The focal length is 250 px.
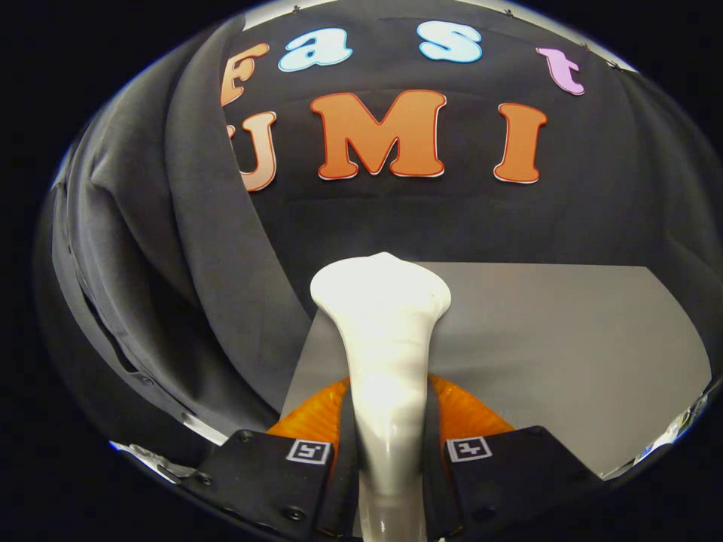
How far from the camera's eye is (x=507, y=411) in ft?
0.453

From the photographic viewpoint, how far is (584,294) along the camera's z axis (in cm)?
23.7

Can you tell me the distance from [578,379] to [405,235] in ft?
2.532

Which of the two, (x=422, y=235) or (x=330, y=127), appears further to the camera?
(x=422, y=235)

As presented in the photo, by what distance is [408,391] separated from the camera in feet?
0.341

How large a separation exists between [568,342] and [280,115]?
91.4 centimetres

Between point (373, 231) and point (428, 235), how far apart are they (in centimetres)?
20.0

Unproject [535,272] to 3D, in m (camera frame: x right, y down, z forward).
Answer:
(0.243, 0.000, 0.285)

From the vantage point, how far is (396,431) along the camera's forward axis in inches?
3.42

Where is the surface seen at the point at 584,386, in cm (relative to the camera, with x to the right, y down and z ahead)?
(20.1, 12.2, 13.0)

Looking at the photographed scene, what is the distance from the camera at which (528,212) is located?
0.716 m

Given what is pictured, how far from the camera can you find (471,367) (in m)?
0.184

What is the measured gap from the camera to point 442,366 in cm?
19.0

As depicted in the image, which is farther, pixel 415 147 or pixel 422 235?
pixel 422 235

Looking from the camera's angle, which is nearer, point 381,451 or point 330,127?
point 381,451

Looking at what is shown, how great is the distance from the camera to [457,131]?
59.9 centimetres

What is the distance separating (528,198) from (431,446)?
904 mm

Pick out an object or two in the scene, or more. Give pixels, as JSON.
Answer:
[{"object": "steamer", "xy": [382, 316]}]
